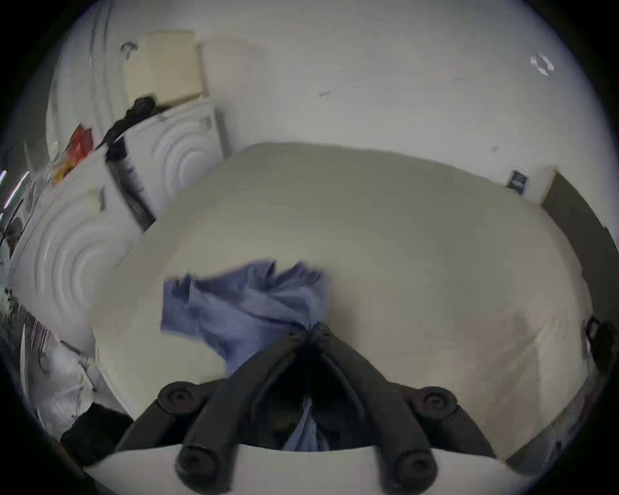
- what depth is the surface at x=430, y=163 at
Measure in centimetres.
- about 78.3 cm
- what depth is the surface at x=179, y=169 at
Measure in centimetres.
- about 68.5 cm
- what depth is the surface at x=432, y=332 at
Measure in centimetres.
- about 24.9 cm
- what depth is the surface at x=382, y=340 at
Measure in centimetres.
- about 25.7 cm
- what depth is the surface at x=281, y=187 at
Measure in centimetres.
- about 62.2 cm
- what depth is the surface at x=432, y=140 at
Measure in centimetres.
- about 69.8 cm
